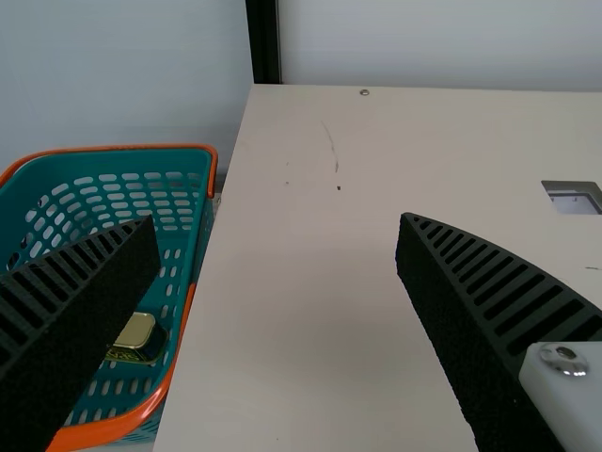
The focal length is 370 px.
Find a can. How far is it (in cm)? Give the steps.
Position in the image: (142, 333)
Edges: (127, 361), (156, 320)
Size in pixels = √((156 − 127)² + (361 − 320)²) = 50 px
True size ≈ 6.9 cm
Distance from the camera = focal length × true size ÷ size in pixels = 370 × 6.9 ÷ 50 = 51.1 cm
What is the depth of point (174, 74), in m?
0.608
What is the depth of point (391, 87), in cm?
59.4
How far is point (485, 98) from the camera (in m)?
0.533
